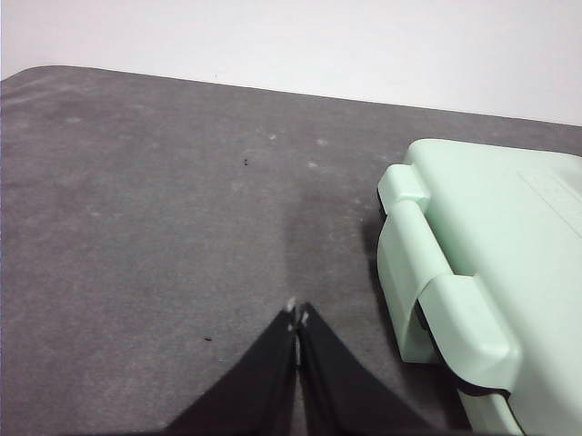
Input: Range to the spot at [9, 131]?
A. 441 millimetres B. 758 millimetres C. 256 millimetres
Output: A.
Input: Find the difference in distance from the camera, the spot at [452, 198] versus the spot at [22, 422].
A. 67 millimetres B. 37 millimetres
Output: A.
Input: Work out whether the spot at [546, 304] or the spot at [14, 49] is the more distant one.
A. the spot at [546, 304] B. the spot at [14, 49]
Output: B.
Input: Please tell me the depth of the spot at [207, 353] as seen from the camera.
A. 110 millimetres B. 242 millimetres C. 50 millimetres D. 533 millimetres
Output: B.
